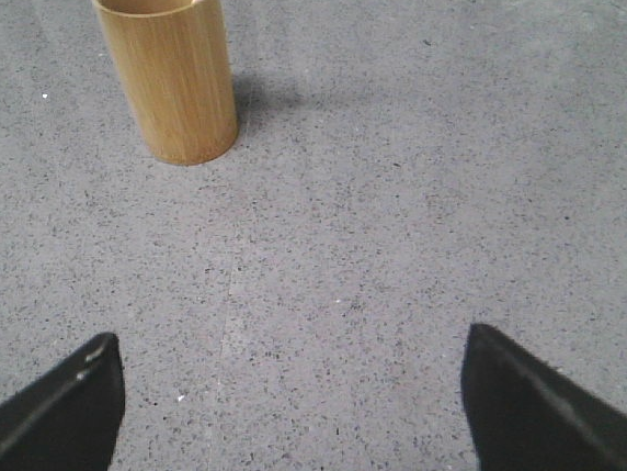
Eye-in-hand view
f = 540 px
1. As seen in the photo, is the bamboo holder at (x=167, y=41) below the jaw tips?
no
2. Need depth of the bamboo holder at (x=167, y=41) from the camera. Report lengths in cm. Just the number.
34.9
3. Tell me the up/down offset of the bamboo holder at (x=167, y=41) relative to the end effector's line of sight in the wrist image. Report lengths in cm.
up by 5.7
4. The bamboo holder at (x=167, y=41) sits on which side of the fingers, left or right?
left
